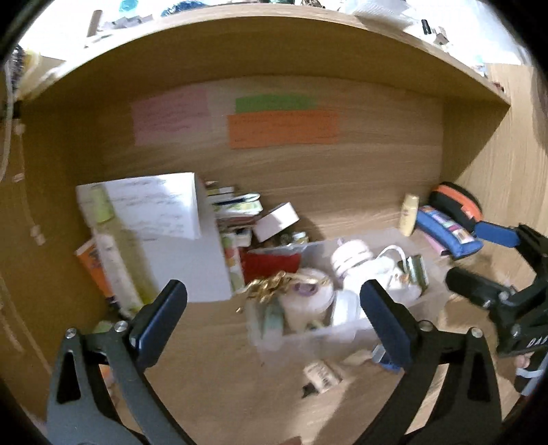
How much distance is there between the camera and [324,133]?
1.166 ft

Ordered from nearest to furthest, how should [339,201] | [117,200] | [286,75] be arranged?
1. [117,200]
2. [286,75]
3. [339,201]

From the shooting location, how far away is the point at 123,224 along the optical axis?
0.724 ft

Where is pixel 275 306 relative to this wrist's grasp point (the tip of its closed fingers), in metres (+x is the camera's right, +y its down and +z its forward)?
(0.003, 0.083, 0.146)

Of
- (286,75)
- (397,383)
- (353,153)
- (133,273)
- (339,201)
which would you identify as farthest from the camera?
(339,201)

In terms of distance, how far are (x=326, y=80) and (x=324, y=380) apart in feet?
1.486

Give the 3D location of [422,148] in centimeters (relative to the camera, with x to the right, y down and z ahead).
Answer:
(35.5, -17.6, 39.0)

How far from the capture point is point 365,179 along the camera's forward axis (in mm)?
405

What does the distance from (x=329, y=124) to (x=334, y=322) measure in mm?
326

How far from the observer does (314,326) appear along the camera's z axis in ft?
0.724

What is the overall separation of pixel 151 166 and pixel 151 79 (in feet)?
0.526

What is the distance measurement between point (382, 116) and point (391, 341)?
0.427m

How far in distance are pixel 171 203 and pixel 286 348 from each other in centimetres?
18.6

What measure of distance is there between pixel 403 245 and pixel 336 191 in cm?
17.1

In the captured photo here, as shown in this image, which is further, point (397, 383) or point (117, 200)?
point (117, 200)

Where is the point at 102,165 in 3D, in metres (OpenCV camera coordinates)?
(-0.333, -0.110, 0.297)

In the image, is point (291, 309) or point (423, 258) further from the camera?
point (423, 258)

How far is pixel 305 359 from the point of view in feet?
0.665

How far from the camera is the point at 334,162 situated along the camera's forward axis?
381 millimetres

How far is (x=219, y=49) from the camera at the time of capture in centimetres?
17.2

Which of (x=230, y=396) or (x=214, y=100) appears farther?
(x=214, y=100)

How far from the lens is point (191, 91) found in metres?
0.288

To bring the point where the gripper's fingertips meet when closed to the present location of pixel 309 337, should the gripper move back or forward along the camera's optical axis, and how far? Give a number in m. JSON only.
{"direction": "forward", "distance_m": 0.043}

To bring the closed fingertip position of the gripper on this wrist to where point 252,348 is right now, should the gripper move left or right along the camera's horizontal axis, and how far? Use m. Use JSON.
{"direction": "left", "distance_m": 0.028}

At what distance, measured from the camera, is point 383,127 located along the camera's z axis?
36.3 centimetres

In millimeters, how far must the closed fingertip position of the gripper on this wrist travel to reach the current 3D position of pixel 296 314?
112

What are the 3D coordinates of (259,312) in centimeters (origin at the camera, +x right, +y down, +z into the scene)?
(-1.7, 10.3, 22.6)
